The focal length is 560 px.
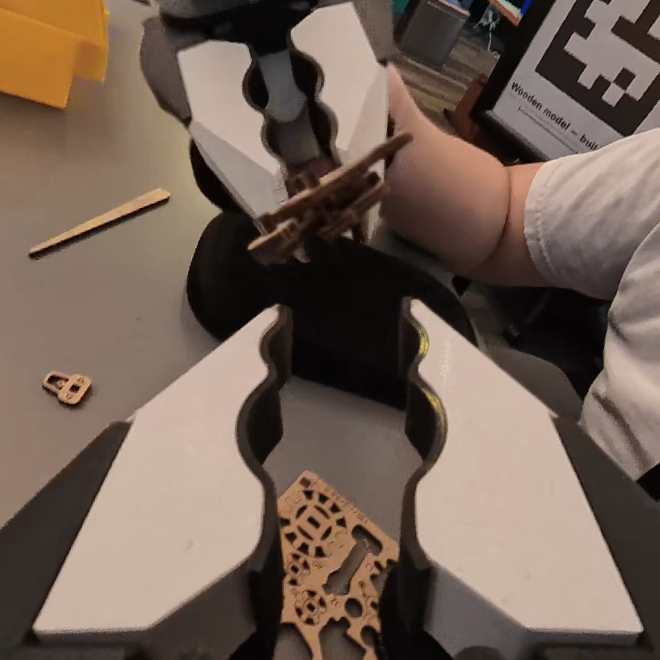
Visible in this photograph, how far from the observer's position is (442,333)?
11.7 centimetres

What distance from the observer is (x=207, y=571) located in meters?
0.069

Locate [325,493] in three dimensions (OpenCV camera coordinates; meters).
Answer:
(-0.001, 0.073, 0.241)

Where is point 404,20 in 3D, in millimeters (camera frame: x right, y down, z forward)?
(559, -2243, 4208)

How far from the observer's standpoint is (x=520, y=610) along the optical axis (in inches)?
2.45

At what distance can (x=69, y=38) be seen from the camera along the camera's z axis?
1.112 feet

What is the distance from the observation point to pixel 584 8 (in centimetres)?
65.8

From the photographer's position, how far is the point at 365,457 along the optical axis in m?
0.271

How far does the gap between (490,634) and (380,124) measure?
15.2 cm

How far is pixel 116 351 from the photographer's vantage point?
254 mm

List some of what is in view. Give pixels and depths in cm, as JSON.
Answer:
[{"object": "cut-out wooden sheet", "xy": [333, 579], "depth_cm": 21.8}, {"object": "thin wooden stick", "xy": [98, 222], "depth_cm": 30.6}]

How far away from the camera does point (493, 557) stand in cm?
6.9
